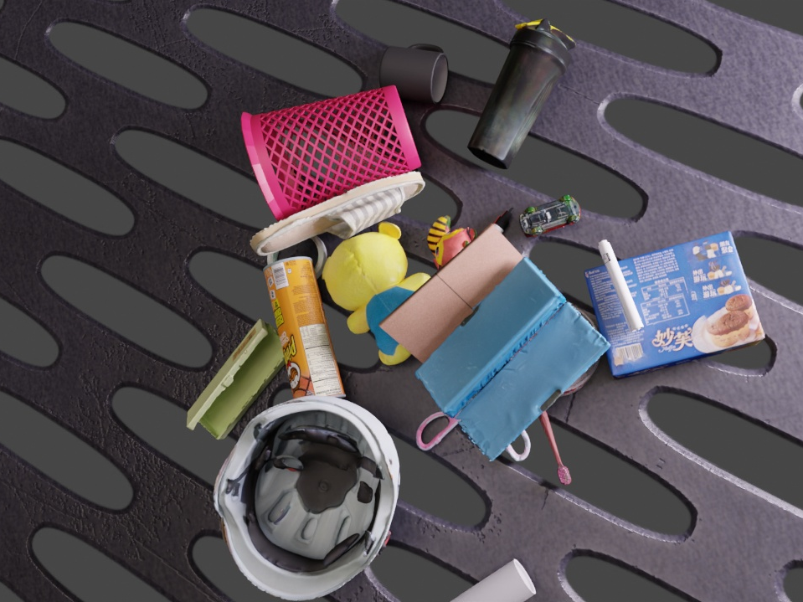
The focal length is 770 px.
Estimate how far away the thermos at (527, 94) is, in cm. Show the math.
Edges: (549, 22), (491, 165)
Real span across the view: about 23.3 cm
Span in pixels = sqrt((549 - 491)^2 + (165 - 22)^2) = 154 px
Depth = focal length * real span / span in pixels = 770 * 23.3 / 154 = 116.5 cm
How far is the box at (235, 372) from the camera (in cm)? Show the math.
Edges: (271, 326), (190, 430)
Real span across the view: about 20.2 cm
Span in pixels = sqrt((271 - 190)^2 + (430 - 326)^2) = 132 px
Depth = focal length * real span / span in pixels = 770 * 20.2 / 132 = 117.8 cm
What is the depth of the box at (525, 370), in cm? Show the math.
Edges: (442, 412), (562, 294)
Real span across the view: about 22.7 cm
Span in pixels = sqrt((562 - 442)^2 + (412 - 294)^2) = 168 px
Depth = focal length * real span / span in pixels = 770 * 22.7 / 168 = 104.0 cm
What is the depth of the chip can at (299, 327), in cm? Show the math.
Edges: (285, 258), (319, 395)
Real span across the view: about 21.0 cm
Span in pixels = sqrt((319 - 285)^2 + (395 - 258)^2) = 141 px
Depth = focal length * real span / span in pixels = 770 * 21.0 / 141 = 114.7 cm
